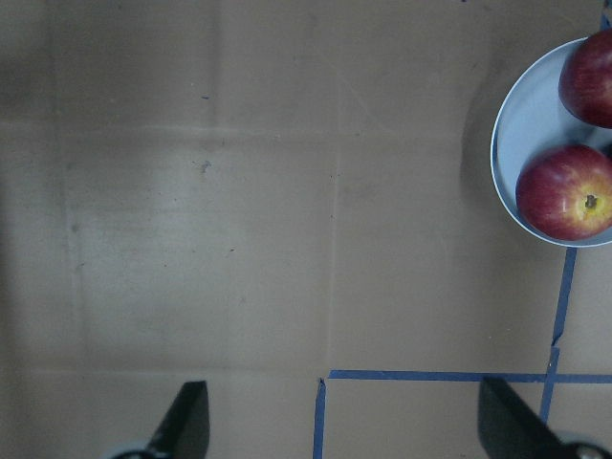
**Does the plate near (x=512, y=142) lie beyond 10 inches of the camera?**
yes

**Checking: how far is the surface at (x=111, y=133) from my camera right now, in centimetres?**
approximately 39.8 centimetres

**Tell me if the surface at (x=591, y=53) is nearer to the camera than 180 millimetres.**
no

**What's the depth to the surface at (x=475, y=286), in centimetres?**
approximately 43.5 centimetres

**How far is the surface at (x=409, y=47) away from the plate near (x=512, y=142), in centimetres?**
approximately 12.7 centimetres

